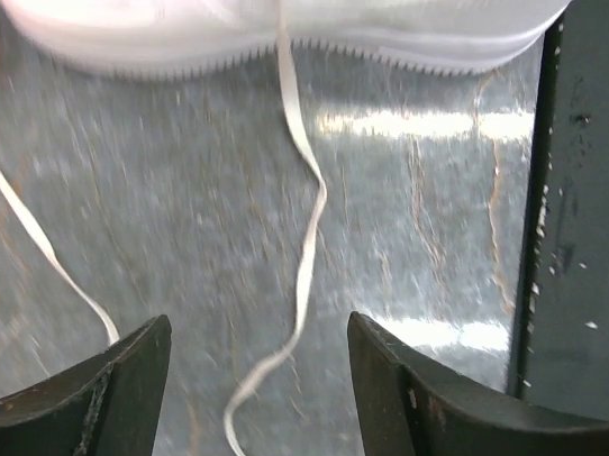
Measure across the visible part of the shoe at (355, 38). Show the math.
Physical size ≈ 25.0 cm
Edges: (29, 38), (537, 38)
Apparent size = 537 - 29 = 508 px
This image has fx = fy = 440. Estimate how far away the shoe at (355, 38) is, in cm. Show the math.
Depth = focal length * physical size / apparent size = 440 * 25.0 / 508 = 21.7 cm
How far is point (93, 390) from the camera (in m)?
0.086
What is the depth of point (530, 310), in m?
0.245
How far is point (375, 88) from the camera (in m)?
0.242
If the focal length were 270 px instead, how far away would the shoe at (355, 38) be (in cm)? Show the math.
Depth = focal length * physical size / apparent size = 270 * 25.0 / 508 = 13.3 cm
